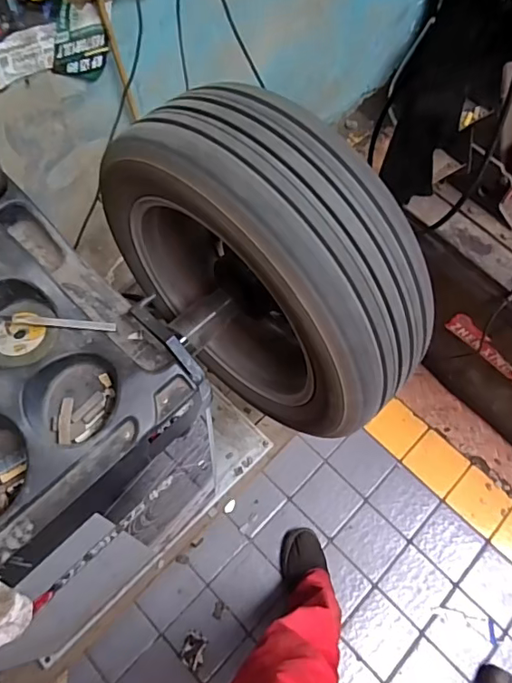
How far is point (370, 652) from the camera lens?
1.293 m

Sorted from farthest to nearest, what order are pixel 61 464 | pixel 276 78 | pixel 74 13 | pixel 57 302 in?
pixel 276 78
pixel 74 13
pixel 57 302
pixel 61 464

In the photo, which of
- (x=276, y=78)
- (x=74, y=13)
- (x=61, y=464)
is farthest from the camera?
(x=276, y=78)

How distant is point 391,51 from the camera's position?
209.8cm

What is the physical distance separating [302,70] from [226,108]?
1.275 m

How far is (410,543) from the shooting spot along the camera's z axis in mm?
1414

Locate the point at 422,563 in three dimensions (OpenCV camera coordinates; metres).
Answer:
(0.450, 0.600, 1.391)

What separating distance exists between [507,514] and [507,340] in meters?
0.528

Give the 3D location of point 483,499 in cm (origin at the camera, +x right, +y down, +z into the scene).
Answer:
(65.2, 45.3, 147.5)

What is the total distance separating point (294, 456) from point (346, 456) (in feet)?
0.503

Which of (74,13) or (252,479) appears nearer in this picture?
(74,13)

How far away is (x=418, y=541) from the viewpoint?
141.7 centimetres

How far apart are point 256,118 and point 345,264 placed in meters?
0.227

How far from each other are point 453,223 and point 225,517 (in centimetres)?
97.4

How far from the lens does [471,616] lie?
1333 millimetres

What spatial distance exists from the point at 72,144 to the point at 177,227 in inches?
17.56

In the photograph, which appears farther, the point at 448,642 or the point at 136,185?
the point at 448,642

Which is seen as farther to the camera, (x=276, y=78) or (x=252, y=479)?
(x=276, y=78)

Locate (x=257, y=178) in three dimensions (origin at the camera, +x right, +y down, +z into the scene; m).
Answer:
(0.002, -0.193, 0.611)

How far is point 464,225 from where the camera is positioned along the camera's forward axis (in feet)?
4.146

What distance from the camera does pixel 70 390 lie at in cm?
66.2

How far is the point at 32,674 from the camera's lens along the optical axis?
118.9cm

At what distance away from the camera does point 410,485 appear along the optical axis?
1.485 meters
